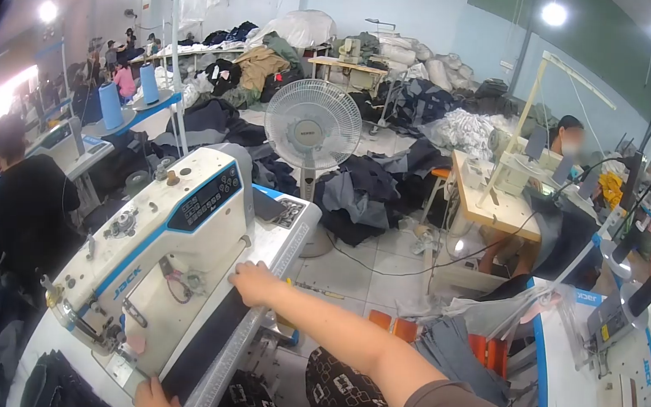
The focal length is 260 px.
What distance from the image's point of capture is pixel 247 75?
2.890 metres

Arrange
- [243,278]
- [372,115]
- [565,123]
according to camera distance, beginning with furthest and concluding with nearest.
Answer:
[372,115]
[565,123]
[243,278]

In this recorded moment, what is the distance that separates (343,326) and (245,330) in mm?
223

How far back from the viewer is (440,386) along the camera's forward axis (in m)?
0.225

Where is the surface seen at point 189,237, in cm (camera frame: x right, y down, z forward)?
(-24.8, 5.9, 42.3)

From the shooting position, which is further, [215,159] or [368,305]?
[368,305]

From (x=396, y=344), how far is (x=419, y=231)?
4.434 feet

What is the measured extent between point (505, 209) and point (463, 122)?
2090 millimetres

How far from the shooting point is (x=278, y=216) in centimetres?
68.6

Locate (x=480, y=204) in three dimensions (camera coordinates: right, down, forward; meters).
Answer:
(0.551, 0.001, 0.813)

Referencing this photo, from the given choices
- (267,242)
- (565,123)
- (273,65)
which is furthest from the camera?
(273,65)

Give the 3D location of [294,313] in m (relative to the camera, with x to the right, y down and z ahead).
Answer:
(-0.052, 0.174, 0.387)

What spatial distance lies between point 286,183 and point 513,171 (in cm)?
134.2

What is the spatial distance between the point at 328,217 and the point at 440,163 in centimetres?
75.3

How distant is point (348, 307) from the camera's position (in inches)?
48.82

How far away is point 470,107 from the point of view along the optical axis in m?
2.513

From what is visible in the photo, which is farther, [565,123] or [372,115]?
[372,115]

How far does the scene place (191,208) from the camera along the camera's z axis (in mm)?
412

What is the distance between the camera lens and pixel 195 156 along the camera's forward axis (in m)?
0.483

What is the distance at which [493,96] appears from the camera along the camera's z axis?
2258 millimetres

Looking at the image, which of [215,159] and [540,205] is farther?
[540,205]

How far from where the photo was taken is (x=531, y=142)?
24.36 inches

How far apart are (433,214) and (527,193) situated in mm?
906
